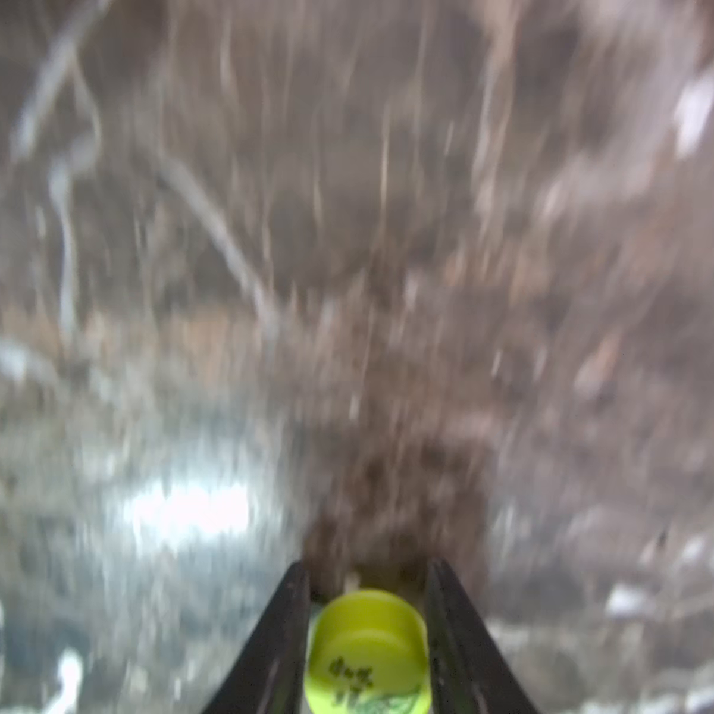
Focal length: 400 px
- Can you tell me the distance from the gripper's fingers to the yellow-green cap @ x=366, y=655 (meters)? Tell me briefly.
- The distance from the fingertips to the yellow-green cap @ x=366, y=655 is 0.014 m.
